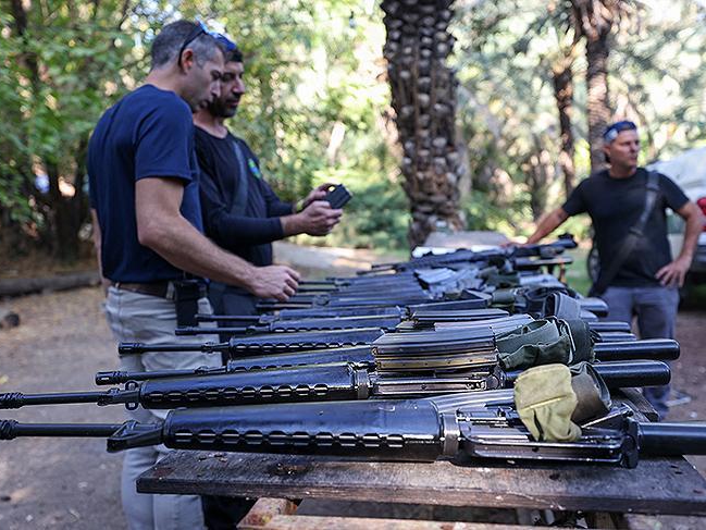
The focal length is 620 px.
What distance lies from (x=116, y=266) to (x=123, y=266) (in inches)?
2.3

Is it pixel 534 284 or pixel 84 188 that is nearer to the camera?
pixel 534 284

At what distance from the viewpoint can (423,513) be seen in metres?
3.36

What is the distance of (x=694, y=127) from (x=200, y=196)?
30.1m

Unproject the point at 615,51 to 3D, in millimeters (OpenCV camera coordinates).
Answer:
(9748, -7926, 22784)

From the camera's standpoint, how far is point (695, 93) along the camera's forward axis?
26460 millimetres

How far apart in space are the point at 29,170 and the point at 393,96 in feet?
24.3

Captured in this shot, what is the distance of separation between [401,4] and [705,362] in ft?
14.7

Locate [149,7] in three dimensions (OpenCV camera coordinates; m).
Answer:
(-2.91, -3.69, 8.89)

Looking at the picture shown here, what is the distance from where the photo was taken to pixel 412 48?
5.47 meters

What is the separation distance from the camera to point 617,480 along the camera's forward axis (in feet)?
3.93

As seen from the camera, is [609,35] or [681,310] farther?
[609,35]

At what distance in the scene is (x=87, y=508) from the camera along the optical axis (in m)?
3.59

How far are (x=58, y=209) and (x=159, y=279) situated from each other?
35.7ft

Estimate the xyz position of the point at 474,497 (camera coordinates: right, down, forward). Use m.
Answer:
(0.24, 0.45, 1.19)

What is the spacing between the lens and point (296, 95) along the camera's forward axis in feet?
35.3

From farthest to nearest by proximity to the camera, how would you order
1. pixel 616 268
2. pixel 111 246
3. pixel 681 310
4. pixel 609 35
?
pixel 609 35, pixel 681 310, pixel 616 268, pixel 111 246

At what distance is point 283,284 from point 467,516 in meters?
1.71

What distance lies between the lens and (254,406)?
141 centimetres

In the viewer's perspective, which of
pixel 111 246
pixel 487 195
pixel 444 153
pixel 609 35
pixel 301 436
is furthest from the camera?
pixel 487 195

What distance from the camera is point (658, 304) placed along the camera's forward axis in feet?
13.5

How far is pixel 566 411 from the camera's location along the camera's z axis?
1217 millimetres

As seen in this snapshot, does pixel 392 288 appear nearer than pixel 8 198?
Yes
